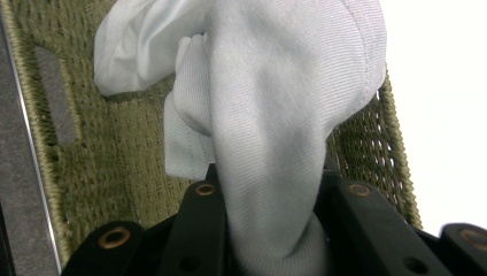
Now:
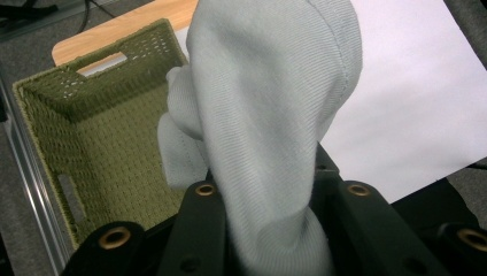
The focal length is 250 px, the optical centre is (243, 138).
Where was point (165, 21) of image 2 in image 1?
out of view
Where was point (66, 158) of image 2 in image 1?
[58, 25]
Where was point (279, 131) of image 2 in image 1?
moved
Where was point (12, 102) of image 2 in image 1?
out of view
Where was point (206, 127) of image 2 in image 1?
moved
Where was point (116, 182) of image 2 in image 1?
[138, 95]
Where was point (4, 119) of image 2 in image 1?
out of view
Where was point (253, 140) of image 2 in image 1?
moved
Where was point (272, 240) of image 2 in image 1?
moved
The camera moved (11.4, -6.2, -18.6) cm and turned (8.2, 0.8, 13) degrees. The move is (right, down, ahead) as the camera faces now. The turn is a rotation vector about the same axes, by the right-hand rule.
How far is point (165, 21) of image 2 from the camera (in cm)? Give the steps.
Match in image 1: out of view, so can't triangulate
Depth ≈ 39.0 cm
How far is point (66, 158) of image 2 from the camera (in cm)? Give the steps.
Match in image 1: (58, 25)
Lens distortion: small
With the camera's turn undone = (58, 25) rotated by (-8.2, -0.8, -13) degrees = (44, 107)
Disparity in y = 107 − 158 = -51 px
Pixels from centre = 107 − 138 = -31 px
Depth = (focal length × move down − pixels from centre × move ahead) ÷ disparity = (250 × (-6.2) − (-31) × (-18.6)) ÷ (-51) = (-1550 − 576.6) ÷ (-51) = -2126.6 ÷ (-51) = 41.7 cm
